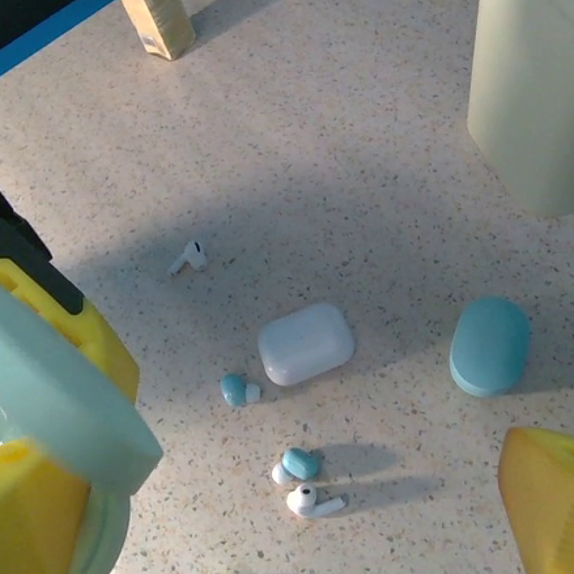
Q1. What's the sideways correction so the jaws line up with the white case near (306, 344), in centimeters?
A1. 1.1cm to the right

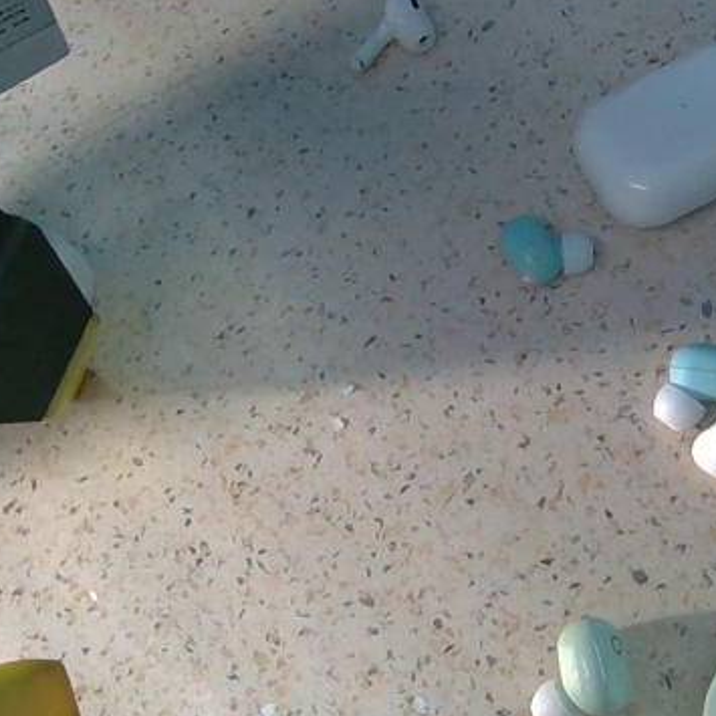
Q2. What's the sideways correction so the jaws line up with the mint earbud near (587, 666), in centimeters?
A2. 2.7cm to the right

